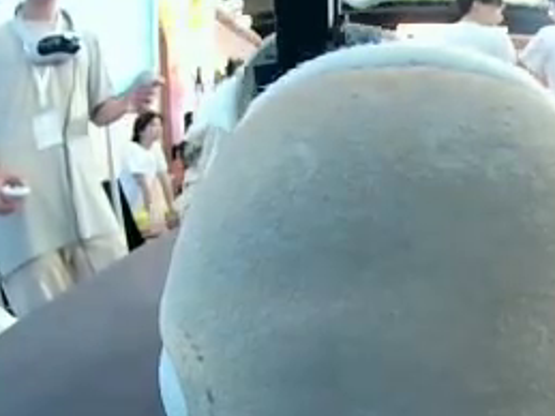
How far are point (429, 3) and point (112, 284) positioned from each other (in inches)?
256.03

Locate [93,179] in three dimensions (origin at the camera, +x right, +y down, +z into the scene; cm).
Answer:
(-51.1, -10.7, 118.0)

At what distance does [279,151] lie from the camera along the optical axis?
0.06 meters

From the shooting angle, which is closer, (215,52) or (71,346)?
(71,346)

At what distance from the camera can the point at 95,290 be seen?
0.50m

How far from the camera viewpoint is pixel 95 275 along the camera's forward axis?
0.59 meters

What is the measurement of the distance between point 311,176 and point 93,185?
48.62 inches

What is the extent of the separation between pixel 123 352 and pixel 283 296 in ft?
0.91

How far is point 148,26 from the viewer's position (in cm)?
154.3

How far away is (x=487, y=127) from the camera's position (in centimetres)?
5.2

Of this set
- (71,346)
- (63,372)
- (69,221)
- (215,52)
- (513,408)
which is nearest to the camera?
(513,408)

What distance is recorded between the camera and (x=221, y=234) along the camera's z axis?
0.06 meters

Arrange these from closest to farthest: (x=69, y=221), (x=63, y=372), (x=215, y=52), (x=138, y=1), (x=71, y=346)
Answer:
(x=63, y=372)
(x=71, y=346)
(x=69, y=221)
(x=138, y=1)
(x=215, y=52)

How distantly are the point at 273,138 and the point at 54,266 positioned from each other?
1.14m

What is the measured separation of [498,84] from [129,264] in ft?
1.97

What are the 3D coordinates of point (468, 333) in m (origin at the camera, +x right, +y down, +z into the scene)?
(0.022, 0.014, 0.047)

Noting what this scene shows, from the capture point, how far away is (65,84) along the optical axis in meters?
1.10

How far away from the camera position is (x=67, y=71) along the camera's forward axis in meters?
1.11

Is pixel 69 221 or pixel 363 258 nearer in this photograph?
pixel 363 258

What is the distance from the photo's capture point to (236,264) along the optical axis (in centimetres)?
5.7

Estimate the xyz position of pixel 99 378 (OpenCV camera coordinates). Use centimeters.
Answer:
(-11.8, 9.6, 25.8)

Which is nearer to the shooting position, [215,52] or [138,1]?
[138,1]
